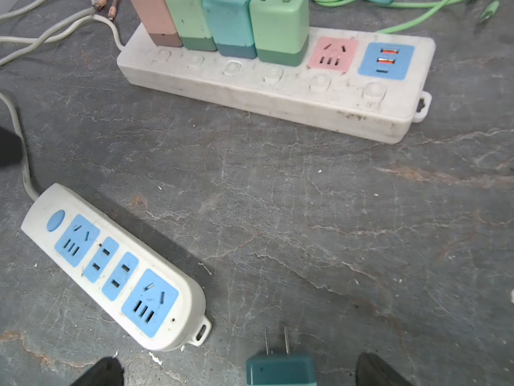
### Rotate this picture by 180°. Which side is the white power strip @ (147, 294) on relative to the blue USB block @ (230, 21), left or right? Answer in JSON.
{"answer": "right"}

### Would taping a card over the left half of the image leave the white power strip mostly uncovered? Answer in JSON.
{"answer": "no"}

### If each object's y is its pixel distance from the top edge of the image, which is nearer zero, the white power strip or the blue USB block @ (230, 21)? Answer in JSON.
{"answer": "the blue USB block"}

